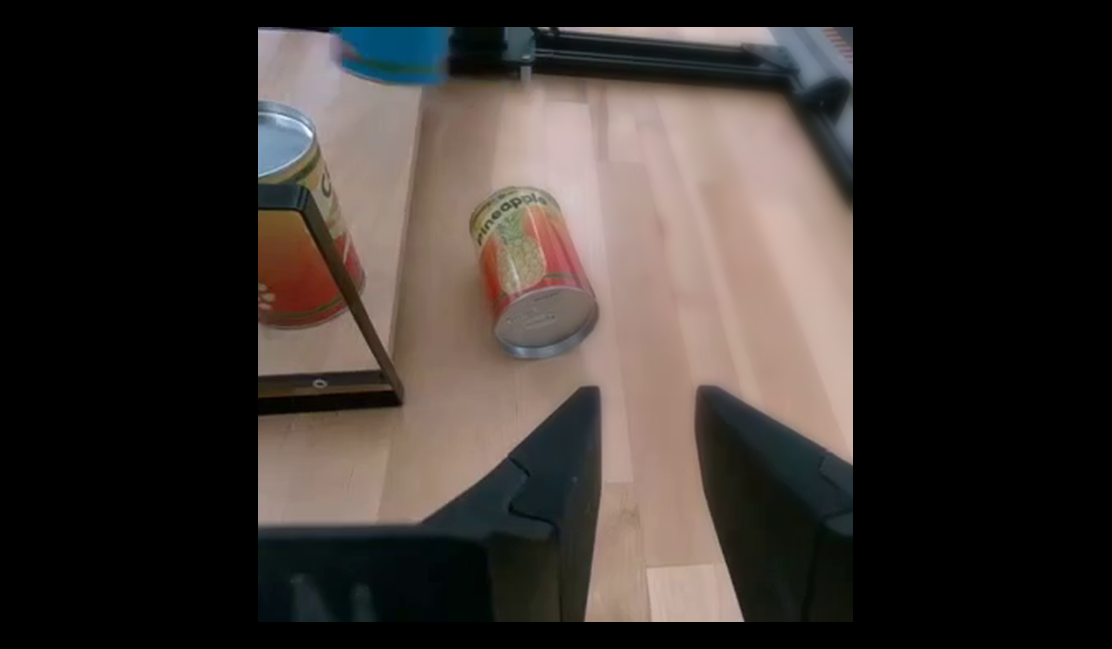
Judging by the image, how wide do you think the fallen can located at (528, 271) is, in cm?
6.2
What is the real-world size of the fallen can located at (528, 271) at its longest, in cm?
11.7
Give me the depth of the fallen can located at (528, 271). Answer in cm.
32.0
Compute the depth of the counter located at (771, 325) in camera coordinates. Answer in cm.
40.1
